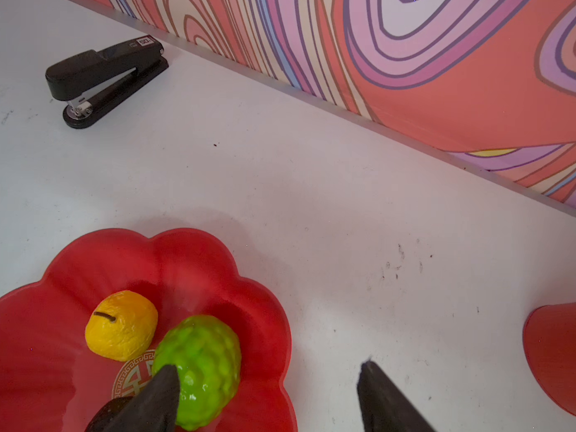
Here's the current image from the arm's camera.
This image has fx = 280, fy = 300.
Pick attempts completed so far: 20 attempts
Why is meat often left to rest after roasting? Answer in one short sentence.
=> Resting helps the meat keep its juices when it is cut.
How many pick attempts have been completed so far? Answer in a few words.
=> 20 attempts
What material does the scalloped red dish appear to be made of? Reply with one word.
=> Plastic
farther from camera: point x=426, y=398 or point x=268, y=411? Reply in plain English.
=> Out of point x=426, y=398 and point x=268, y=411, the one further from the camera is point x=426, y=398.
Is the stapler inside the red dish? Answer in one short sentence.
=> No, the stapler is lying on the pale surface outside the dish.
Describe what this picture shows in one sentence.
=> A scalloped red dish holding a yellow fruit-like object and a bumpy green one sits on a pale surface, with a black stapler and a colourful swirly pattern farther back.
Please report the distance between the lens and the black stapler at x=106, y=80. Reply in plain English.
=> The depth at the black stapler at x=106, y=80 is 32.3 cm.
